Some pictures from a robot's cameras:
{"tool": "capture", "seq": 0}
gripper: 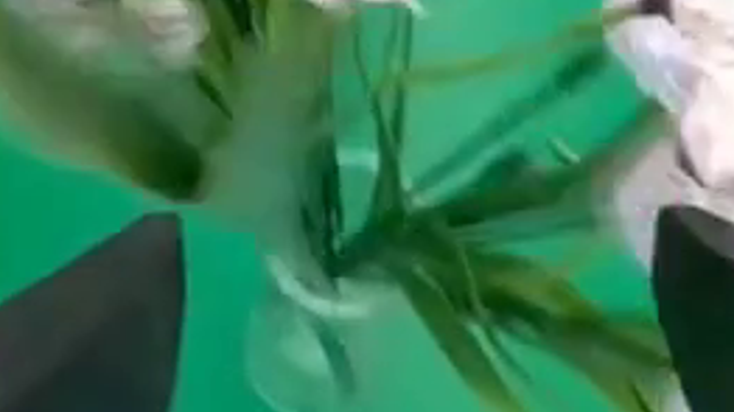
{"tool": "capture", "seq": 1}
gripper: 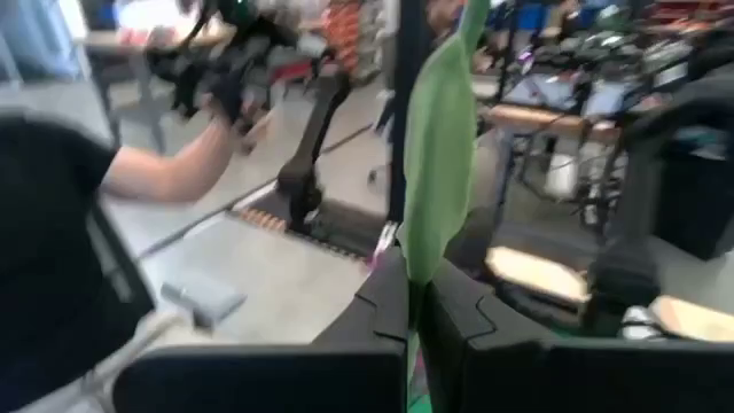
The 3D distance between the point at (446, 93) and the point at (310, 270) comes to 200.3 cm.
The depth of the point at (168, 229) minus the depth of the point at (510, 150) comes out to 40.5 cm.
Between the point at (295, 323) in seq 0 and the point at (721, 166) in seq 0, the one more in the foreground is the point at (721, 166) in seq 0.
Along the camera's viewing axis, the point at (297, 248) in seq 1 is 219.4 cm out.
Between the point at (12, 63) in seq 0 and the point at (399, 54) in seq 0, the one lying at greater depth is the point at (399, 54) in seq 0.
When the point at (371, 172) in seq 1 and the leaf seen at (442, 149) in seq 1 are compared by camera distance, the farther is the point at (371, 172) in seq 1.
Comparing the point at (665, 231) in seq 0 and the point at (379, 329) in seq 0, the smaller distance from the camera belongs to the point at (665, 231) in seq 0.
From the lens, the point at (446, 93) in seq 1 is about 7.6 cm away.
